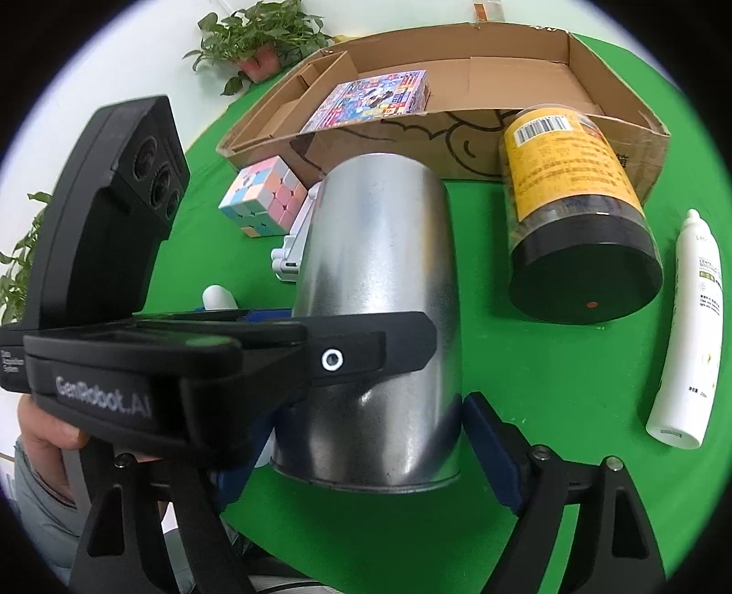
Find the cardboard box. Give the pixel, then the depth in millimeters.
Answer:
(457, 136), 155 millimeters

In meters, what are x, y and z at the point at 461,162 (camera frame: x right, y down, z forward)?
(0.068, -0.111, 0.177)

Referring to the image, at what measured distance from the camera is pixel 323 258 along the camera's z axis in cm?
11.1

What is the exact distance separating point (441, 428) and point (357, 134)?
197 mm

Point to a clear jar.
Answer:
(576, 205)

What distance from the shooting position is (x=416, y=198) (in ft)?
0.375

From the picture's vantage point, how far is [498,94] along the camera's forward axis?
0.719ft

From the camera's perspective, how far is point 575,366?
0.128 m

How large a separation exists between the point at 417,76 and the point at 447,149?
0.177m

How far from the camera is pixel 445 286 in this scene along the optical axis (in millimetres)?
111

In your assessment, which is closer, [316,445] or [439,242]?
[316,445]

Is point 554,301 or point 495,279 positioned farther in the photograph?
point 495,279

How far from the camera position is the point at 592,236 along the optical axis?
0.253 feet

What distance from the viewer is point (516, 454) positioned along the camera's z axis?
0.227 ft

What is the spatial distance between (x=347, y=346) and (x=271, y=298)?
0.574ft

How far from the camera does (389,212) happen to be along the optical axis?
109 mm

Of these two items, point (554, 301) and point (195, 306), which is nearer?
point (554, 301)

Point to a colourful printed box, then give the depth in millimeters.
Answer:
[370,98], 241 millimeters

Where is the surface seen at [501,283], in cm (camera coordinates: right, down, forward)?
(8.4, -2.0, 16.4)

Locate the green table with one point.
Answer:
[525,389]

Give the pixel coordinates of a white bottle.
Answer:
(690, 329)

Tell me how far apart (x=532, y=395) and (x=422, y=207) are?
0.115m
